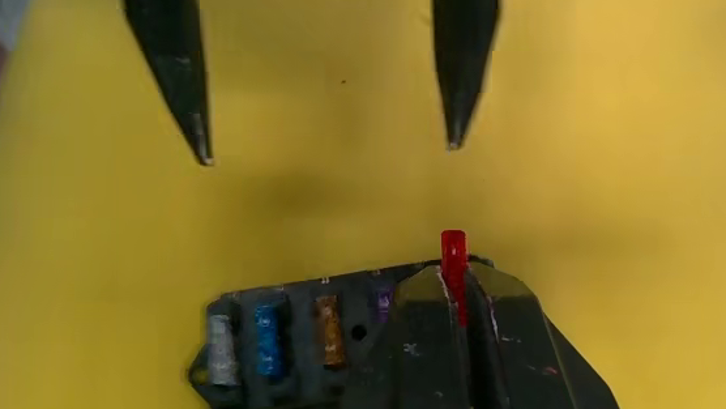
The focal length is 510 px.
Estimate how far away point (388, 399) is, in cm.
6.3
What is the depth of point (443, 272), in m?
0.093
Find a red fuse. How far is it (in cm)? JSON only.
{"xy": [453, 239], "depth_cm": 10.2}
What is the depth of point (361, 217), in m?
0.185
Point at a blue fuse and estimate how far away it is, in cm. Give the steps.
Position in the image: (270, 356)
Edge pixels: (268, 306), (272, 378)
Span in the image = √((272 - 268)² + (378 - 306)²) = 72 px
True span ≈ 2.1 cm
Depth = focal length × true span / span in the image = 510 × 2.1 / 72 = 14.9 cm
